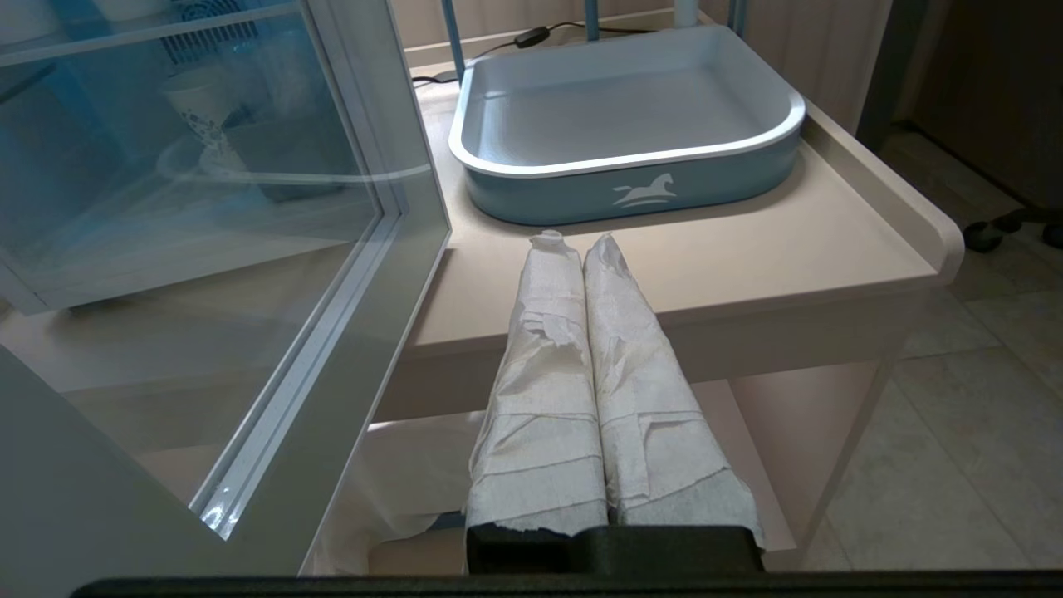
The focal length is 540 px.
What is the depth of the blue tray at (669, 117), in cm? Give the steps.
True size ~ 33.9 cm
Edges: (449, 148), (801, 100)
Size in pixels = sqrt((801 - 449)**2 + (148 - 100)**2) = 355 px
Distance = focal length * true size / size in pixels = 540 * 33.9 / 355 = 51.6 cm
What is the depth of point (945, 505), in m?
1.139
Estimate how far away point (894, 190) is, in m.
0.435
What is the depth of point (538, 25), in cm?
90.9
